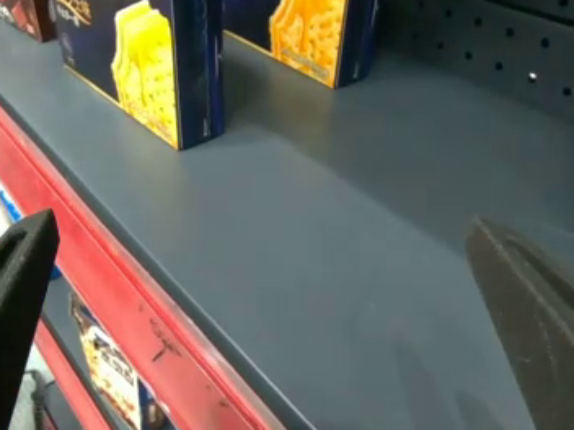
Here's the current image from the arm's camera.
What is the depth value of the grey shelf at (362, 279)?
9.4 inches

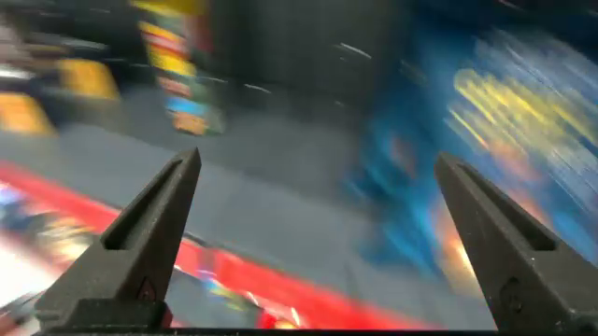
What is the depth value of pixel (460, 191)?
4.1 inches

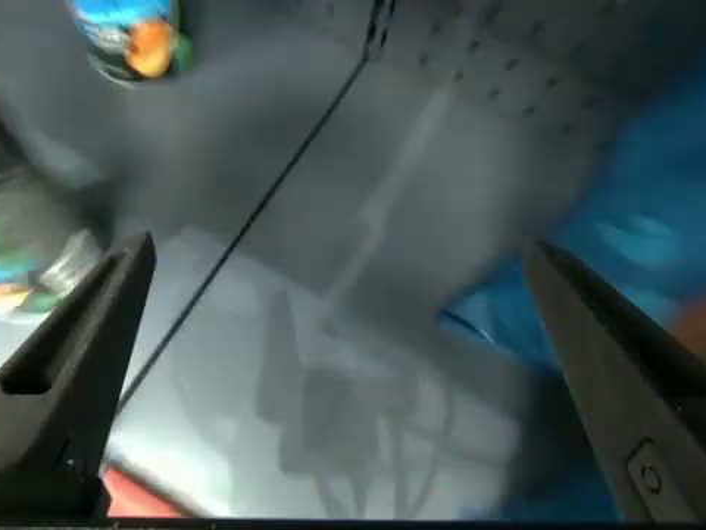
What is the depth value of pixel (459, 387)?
9.9 inches

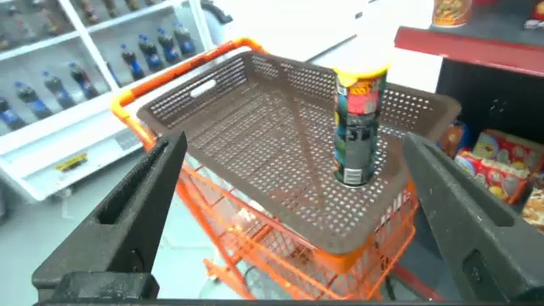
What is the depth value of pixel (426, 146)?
4.4 inches

